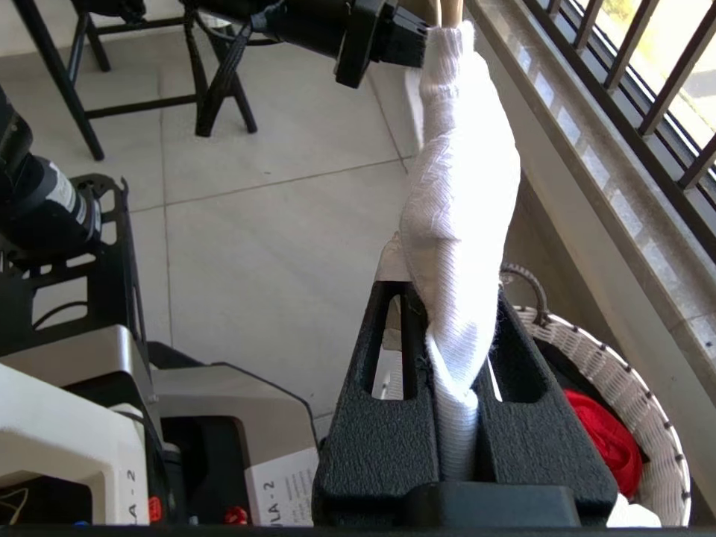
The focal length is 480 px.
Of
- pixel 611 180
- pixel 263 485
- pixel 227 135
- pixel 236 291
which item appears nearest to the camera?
pixel 263 485

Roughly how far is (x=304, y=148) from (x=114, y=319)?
874 mm

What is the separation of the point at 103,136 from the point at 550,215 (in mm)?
1193

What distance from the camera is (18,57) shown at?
5.167ft

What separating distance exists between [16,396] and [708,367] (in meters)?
0.807

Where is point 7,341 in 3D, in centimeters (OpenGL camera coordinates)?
(-36.3, -7.6, -52.4)

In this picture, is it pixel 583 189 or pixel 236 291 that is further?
pixel 236 291

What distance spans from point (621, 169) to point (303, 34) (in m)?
0.744

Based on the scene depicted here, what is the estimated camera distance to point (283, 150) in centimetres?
131.1

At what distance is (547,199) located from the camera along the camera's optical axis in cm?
104.0

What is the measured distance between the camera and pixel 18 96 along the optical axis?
1476 millimetres

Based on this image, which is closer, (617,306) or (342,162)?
(617,306)

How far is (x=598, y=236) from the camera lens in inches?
34.41

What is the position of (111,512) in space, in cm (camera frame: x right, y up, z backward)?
(-20.1, -19.9, -40.5)

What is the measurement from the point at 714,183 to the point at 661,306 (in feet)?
0.751

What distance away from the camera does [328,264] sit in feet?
3.660

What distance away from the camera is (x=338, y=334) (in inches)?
40.19

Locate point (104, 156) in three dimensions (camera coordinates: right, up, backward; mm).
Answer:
(-670, 296, -1328)

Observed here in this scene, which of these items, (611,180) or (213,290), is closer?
(611,180)

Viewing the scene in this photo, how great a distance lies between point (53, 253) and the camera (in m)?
0.566

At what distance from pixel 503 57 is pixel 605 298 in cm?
59.7

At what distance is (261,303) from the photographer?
107.0 centimetres

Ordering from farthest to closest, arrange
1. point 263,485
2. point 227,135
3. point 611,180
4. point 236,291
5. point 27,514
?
1. point 227,135
2. point 236,291
3. point 611,180
4. point 263,485
5. point 27,514
